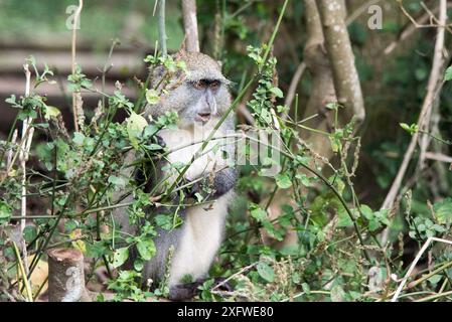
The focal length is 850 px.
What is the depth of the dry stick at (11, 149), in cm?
409.8
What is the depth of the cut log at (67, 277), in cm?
404.7
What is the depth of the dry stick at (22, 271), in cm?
392.4
